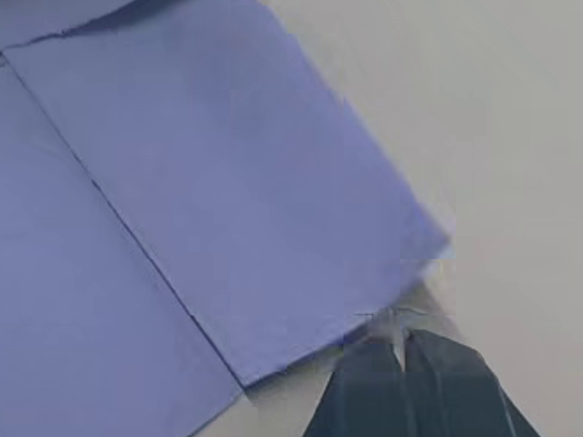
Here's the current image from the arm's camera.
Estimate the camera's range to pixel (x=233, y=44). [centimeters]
Approximately 13.9 cm.
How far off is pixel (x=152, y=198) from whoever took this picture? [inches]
Approximately 4.6 in.
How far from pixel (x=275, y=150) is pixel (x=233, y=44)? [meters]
Approximately 0.027 m.
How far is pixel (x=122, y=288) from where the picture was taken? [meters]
Approximately 0.105 m.
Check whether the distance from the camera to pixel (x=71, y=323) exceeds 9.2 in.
No.
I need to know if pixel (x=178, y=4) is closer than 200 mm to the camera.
Yes.
